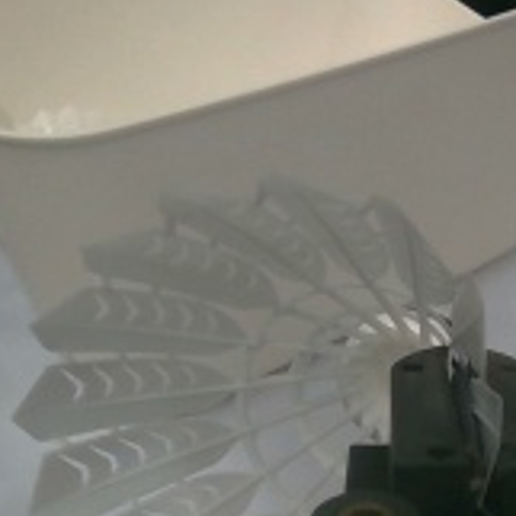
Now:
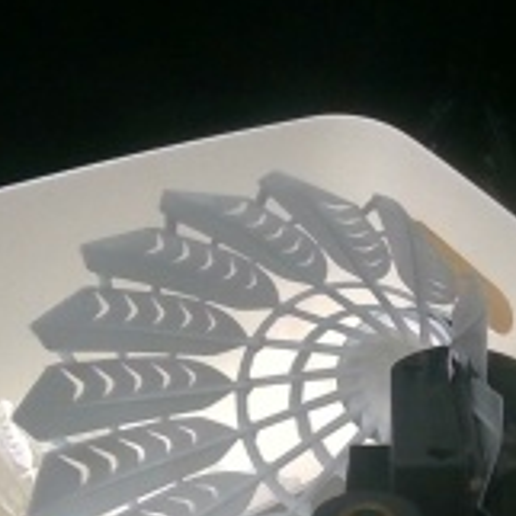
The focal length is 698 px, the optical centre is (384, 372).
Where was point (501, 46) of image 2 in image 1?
out of view
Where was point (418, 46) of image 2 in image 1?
out of view
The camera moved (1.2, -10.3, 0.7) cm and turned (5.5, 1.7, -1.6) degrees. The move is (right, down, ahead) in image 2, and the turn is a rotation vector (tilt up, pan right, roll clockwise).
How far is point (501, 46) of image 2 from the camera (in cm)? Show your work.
Same point in image 1: out of view, so can't triangulate
Depth by eye ≈ 139.5 cm
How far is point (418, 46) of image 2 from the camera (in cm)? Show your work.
Same point in image 1: out of view, so can't triangulate
Depth by eye ≈ 143.8 cm
